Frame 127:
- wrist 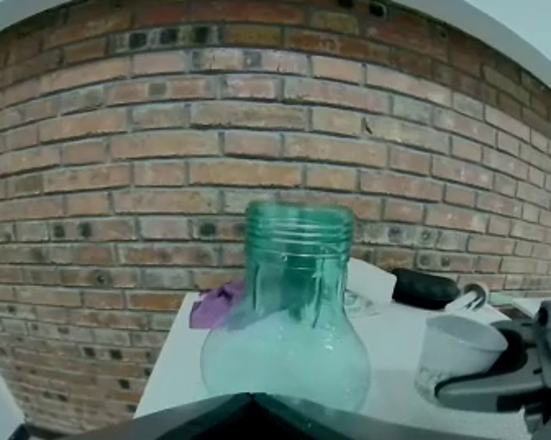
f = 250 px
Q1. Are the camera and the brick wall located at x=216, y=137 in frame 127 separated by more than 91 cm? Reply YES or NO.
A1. NO

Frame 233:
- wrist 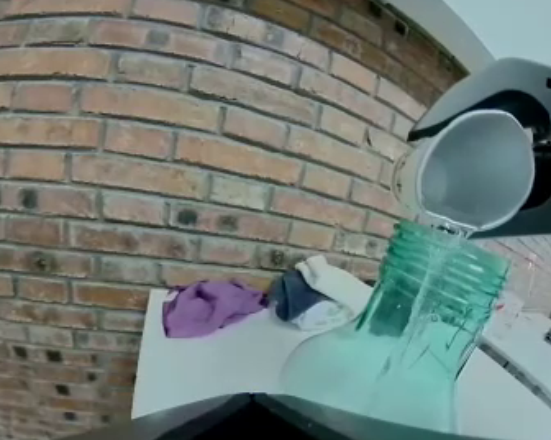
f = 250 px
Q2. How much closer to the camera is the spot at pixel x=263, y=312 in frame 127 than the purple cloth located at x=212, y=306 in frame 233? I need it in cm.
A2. 24.4 cm

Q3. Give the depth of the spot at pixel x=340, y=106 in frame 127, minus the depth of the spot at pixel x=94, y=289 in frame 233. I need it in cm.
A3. 13.5 cm

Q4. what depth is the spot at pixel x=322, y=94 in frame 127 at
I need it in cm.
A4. 51.7 cm

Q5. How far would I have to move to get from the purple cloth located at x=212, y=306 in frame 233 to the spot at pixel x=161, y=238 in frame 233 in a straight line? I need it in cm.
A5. 15.8 cm

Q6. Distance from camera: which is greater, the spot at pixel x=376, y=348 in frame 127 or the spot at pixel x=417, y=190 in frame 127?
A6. The spot at pixel x=417, y=190 in frame 127

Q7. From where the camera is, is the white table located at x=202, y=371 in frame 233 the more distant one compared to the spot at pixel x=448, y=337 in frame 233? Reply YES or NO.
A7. YES

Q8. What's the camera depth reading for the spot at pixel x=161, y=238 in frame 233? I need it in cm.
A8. 42.3 cm

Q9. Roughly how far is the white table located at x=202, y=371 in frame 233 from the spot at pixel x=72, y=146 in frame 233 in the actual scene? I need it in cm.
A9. 41.2 cm

